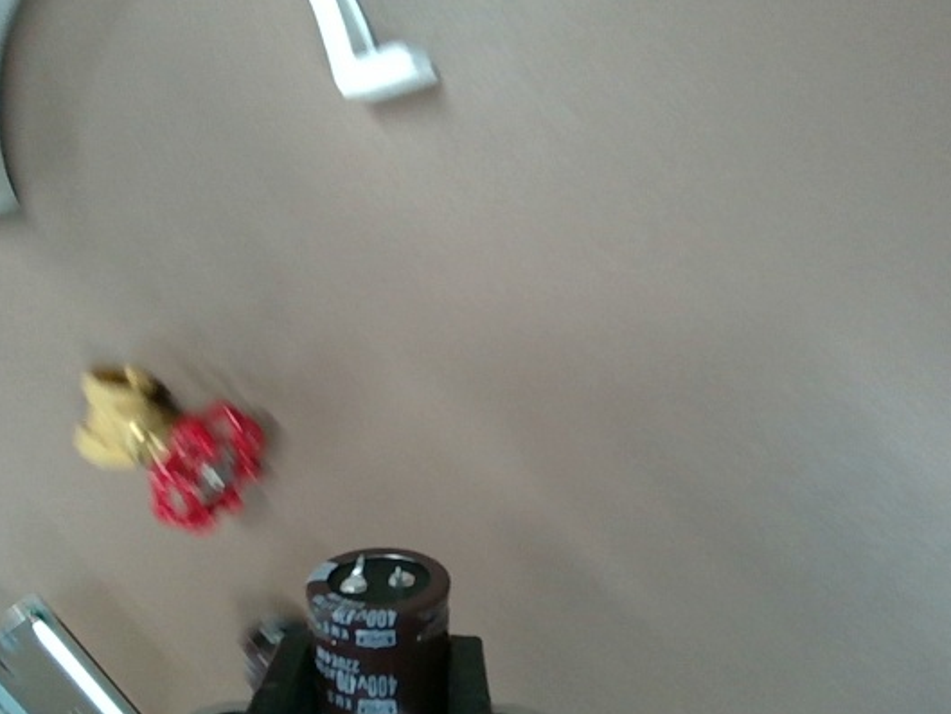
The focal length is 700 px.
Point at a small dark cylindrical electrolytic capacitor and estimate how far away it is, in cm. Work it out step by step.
Position in the image: (378, 599)
Edges: (319, 673), (446, 673)
Size in the image = 446 - 319 = 127 px
Real size ≈ 2.7 cm
Distance from the camera = focal length · real size / size in the image = 700 · 2.7 / 127 = 14.9 cm
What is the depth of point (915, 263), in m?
0.221
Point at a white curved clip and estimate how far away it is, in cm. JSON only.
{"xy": [371, 72], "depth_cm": 21.4}
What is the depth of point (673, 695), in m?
0.286
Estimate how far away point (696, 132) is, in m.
0.222
